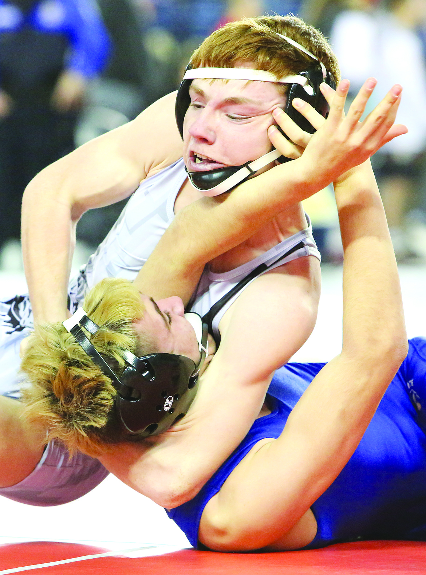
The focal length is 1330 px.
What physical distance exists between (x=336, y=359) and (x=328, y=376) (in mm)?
66

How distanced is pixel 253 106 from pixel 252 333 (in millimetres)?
587

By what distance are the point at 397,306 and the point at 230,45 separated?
0.79m

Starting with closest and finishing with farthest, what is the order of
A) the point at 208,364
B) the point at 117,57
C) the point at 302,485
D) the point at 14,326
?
the point at 302,485 < the point at 208,364 < the point at 14,326 < the point at 117,57

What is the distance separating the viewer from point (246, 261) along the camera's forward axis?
3.87 meters

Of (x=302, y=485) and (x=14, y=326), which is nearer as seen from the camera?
(x=302, y=485)

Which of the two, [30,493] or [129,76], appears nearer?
[30,493]

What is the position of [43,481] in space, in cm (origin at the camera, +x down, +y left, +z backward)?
(62, 54, -427)

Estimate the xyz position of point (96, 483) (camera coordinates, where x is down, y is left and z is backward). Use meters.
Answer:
(0.68, 0.40, -4.61)

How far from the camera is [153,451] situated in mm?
3428

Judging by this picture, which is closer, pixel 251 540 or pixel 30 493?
pixel 251 540

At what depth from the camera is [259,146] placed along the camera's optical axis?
11.2ft

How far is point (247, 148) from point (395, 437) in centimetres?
106

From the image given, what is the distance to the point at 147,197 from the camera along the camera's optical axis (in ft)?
13.7

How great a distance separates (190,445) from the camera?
338 cm

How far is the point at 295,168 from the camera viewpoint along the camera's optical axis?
3.21 m

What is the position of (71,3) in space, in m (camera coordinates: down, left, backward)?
(-2.57, 1.28, -12.06)

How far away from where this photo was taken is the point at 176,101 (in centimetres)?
360

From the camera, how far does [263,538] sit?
10.7 ft

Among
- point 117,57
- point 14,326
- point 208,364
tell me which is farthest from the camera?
point 117,57

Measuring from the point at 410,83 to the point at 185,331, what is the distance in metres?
11.5

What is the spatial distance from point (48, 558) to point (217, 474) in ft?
1.65

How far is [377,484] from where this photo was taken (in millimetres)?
3701
